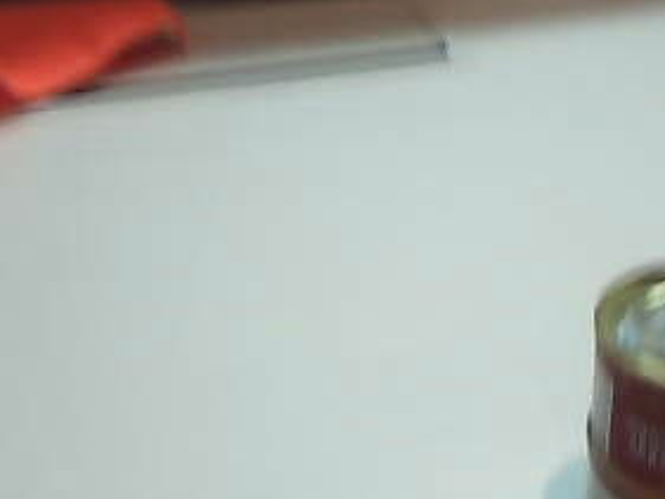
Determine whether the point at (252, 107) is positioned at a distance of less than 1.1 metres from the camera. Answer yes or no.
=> Yes
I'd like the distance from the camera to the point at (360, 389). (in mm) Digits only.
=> 349
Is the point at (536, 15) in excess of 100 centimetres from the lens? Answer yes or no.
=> No
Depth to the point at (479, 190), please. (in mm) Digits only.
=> 465
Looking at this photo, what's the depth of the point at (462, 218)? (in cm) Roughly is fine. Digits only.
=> 44
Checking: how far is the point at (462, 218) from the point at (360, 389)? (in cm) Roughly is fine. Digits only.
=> 12
